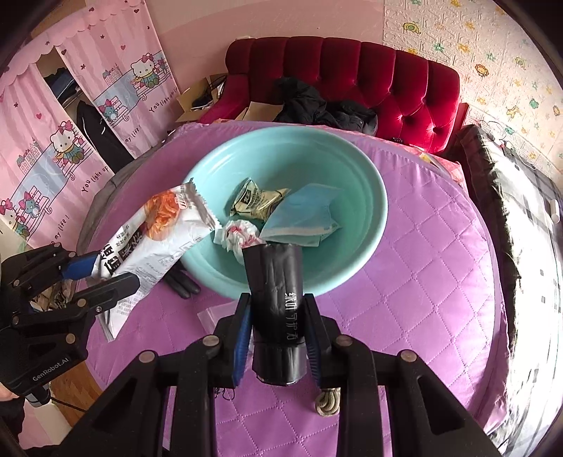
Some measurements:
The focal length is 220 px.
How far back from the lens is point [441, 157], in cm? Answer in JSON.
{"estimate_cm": 87.3}

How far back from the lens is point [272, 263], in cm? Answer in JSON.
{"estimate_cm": 10.8}

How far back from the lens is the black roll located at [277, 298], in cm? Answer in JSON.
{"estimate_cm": 10.5}

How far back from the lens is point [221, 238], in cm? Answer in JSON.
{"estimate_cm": 29.7}

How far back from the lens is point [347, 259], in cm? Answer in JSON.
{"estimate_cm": 21.0}

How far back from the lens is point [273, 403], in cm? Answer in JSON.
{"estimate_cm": 22.0}

